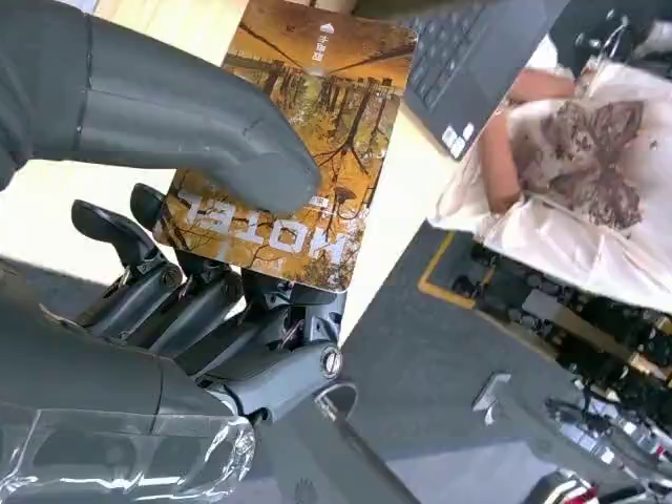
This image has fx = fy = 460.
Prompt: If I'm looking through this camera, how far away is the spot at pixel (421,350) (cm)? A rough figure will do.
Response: I'd estimate 233 centimeters.

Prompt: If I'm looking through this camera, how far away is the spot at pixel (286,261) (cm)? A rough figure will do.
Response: I'd estimate 12 centimeters.

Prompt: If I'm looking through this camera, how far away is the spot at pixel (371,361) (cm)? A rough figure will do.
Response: I'd estimate 207 centimeters.

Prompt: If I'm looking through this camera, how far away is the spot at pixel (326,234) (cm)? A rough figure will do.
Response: I'd estimate 12 centimeters.

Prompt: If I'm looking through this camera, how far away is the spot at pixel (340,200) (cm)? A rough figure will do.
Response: I'd estimate 12 centimeters.

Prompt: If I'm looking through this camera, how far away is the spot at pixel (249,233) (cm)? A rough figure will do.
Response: I'd estimate 12 centimeters.

